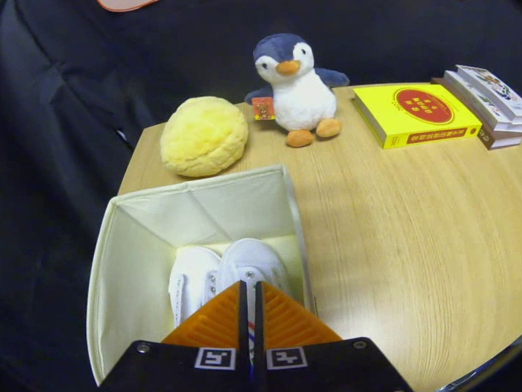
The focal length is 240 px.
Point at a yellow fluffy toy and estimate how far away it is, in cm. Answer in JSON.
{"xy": [203, 139], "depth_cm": 35.6}
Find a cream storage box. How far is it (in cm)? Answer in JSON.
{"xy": [203, 212], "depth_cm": 23.8}
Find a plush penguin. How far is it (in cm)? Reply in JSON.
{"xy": [301, 82], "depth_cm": 34.8}
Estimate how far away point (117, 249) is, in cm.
20.4
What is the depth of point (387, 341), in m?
0.20
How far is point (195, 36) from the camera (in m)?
0.49
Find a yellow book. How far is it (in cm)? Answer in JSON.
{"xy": [414, 114], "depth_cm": 35.9}
